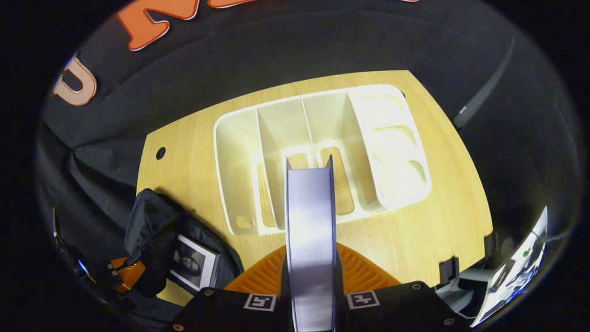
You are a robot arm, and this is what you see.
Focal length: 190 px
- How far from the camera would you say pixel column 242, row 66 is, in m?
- Pixel column 242, row 66 sits about 0.417 m away.
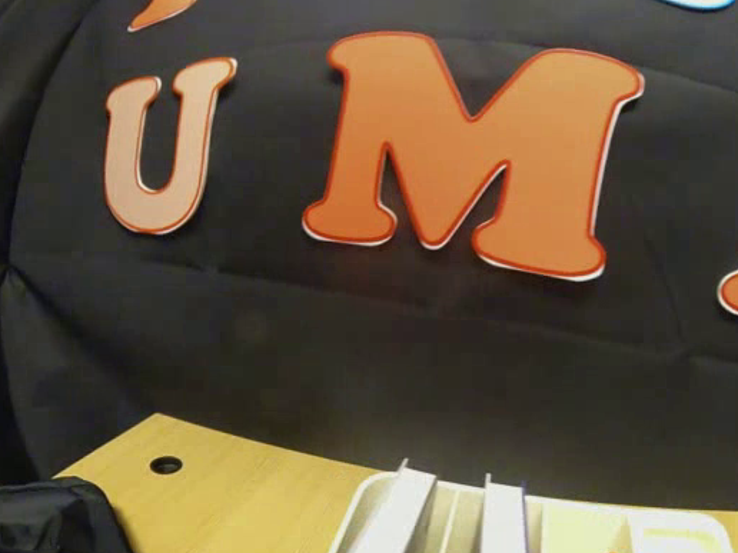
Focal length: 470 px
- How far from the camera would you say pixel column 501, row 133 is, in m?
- Pixel column 501, row 133 sits about 0.470 m away.
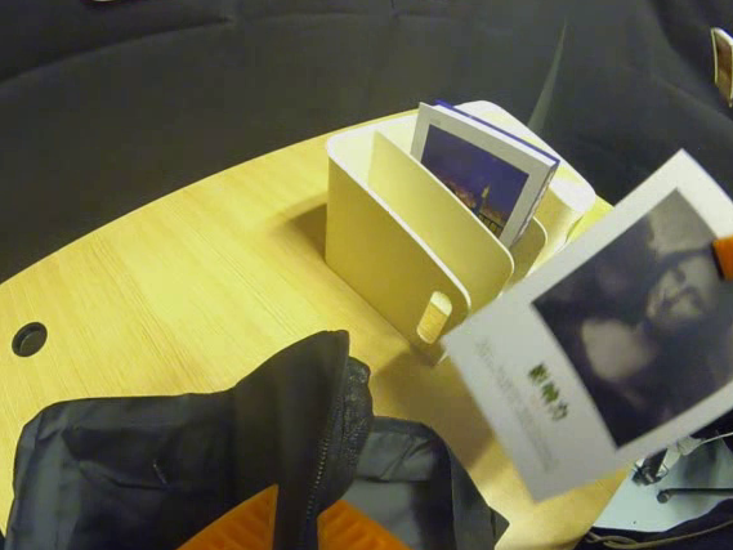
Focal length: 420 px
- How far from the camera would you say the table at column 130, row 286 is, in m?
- The table at column 130, row 286 sits about 0.482 m away.
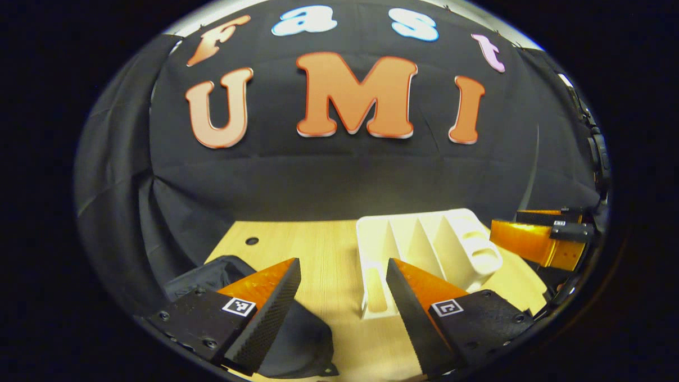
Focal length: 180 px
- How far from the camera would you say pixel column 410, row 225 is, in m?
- Pixel column 410, row 225 sits about 0.440 m away.
